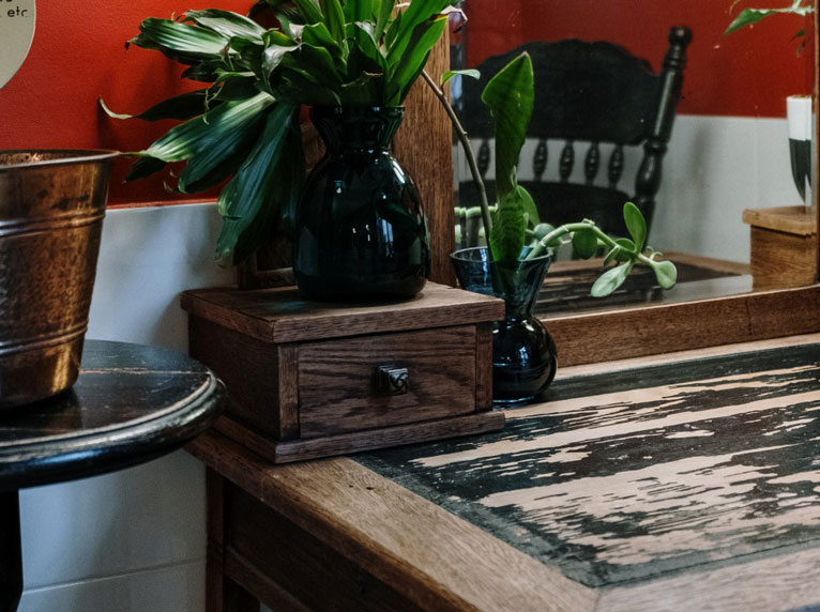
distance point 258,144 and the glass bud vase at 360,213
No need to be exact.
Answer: 0.1 meters
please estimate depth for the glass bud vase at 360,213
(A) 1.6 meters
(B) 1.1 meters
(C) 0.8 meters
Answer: A
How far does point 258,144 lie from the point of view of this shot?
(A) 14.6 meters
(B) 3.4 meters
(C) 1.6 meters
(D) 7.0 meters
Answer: C
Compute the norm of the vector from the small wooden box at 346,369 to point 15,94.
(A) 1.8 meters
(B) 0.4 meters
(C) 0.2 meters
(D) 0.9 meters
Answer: B
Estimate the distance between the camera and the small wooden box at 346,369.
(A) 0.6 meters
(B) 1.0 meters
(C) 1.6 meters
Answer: C
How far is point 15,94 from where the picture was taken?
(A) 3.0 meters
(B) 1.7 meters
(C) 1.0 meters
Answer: B
